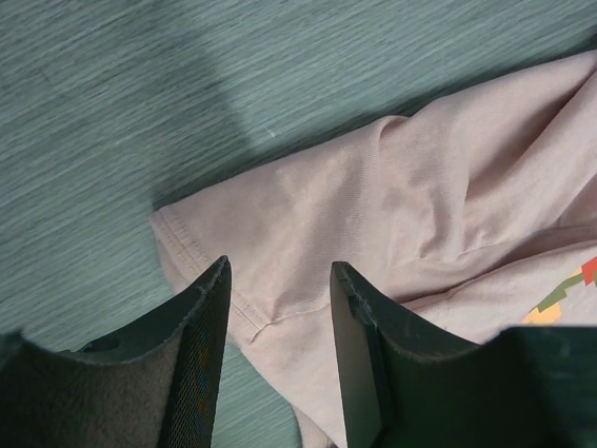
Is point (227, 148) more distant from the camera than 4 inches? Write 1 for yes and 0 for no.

1

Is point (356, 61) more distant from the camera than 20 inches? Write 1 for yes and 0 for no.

0

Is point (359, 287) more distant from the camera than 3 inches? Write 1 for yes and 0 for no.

1

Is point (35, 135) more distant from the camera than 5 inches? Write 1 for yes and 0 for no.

1

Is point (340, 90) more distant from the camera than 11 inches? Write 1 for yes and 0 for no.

0

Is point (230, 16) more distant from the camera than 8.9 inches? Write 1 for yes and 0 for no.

0

